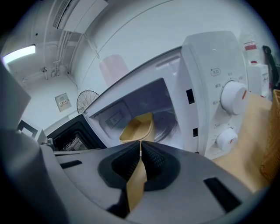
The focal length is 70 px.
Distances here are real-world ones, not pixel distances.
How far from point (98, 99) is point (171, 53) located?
0.604 ft

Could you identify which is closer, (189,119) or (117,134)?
(189,119)

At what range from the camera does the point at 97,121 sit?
25.2 centimetres

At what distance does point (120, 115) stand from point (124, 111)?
0.051 metres

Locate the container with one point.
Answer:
[137,127]

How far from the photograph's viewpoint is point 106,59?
0.151 metres

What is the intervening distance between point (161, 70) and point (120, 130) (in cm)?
36.0

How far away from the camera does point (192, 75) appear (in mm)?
76

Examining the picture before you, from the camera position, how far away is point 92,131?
23.0 centimetres

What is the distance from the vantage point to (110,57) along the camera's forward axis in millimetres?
150

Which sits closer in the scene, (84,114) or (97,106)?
(97,106)

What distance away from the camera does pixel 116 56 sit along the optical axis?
0.502 ft

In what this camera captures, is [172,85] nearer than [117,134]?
Yes

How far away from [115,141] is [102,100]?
216 mm

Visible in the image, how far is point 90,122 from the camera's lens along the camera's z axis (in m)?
0.228

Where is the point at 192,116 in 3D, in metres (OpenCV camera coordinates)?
(0.097, 0.010, 0.105)

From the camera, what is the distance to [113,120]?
1.181 feet

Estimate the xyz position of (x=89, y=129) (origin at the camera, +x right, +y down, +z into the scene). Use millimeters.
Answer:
(-204, 74, 224)
